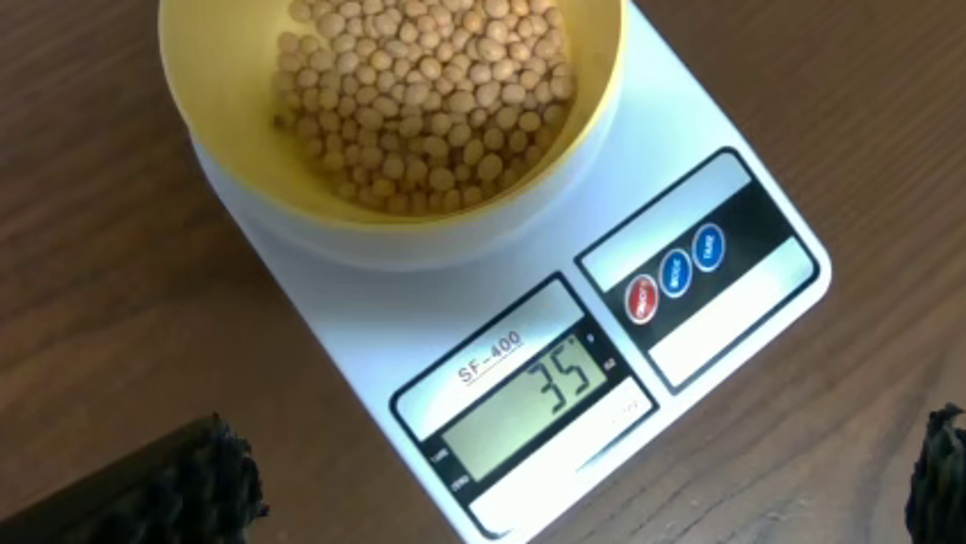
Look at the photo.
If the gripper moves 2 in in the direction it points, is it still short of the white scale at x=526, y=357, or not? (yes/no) Yes.
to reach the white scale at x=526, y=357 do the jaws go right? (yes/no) No.
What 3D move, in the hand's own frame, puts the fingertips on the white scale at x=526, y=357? 0.8 in to the left, 2.9 in down, 4.7 in forward.
